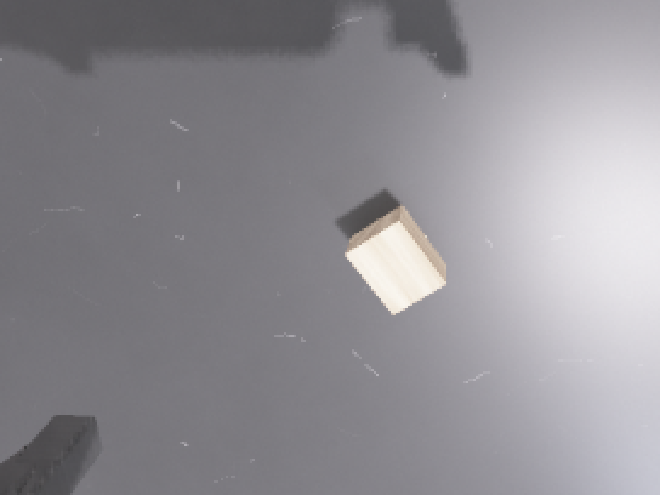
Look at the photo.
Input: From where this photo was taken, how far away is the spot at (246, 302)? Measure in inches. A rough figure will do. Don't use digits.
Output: ten inches
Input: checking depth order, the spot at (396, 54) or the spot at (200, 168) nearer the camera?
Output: the spot at (396, 54)
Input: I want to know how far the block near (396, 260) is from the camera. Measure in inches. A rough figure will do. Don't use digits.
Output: nine inches
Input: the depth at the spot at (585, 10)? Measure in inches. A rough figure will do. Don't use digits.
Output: seven inches
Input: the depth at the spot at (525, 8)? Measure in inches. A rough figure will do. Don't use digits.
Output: seven inches
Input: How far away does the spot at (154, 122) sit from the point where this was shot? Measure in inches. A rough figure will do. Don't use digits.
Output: nine inches
